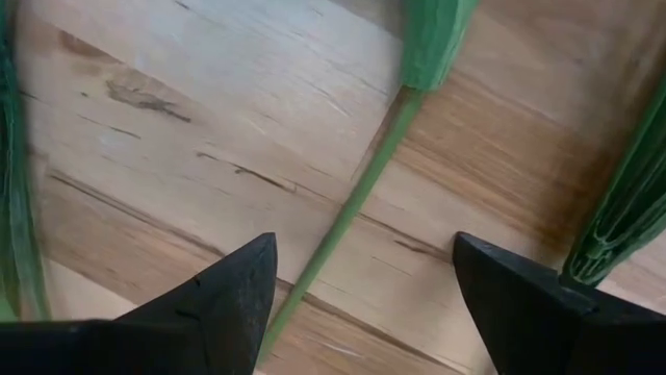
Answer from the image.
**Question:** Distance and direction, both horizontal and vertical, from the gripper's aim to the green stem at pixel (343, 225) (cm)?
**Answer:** left: 0.9, up: 0.5

